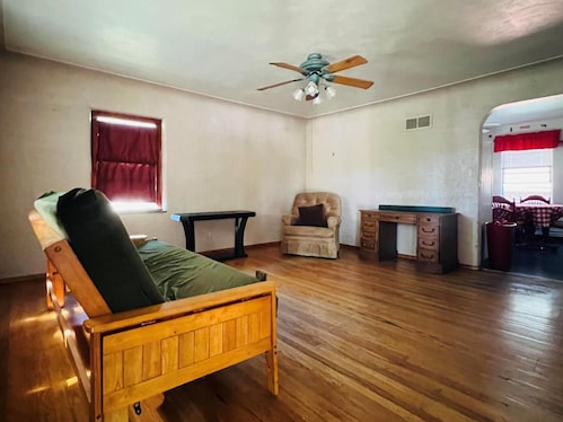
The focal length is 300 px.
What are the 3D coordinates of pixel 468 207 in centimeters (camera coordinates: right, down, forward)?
(260, -7, 438)

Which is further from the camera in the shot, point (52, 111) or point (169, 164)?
point (169, 164)

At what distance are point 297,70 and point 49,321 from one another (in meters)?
3.03

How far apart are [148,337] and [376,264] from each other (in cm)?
388

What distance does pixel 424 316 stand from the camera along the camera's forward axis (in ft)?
8.90

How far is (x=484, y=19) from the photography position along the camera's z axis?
267 centimetres

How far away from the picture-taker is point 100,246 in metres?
1.09

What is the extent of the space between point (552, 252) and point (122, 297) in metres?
7.11

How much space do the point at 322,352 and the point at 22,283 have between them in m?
3.41

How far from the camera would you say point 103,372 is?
110 cm

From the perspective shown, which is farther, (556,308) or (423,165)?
(423,165)

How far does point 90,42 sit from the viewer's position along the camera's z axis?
9.69 ft

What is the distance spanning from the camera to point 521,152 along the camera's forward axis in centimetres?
746

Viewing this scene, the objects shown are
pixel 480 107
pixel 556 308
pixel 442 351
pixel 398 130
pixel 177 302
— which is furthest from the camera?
pixel 398 130

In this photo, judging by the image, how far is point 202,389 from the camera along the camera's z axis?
1688 millimetres

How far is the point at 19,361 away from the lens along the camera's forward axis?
186 cm

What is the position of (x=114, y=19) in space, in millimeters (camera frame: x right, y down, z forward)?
(-1497, -1710, 2547)

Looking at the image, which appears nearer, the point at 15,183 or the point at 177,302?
the point at 177,302

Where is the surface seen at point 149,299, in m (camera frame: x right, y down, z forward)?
(-0.55, 0.36, 1.24)

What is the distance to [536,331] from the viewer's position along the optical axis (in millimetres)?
2485

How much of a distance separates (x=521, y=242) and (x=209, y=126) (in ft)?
21.2

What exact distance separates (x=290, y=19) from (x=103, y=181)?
3059mm

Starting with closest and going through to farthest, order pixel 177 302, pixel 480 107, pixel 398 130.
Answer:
pixel 177 302
pixel 480 107
pixel 398 130
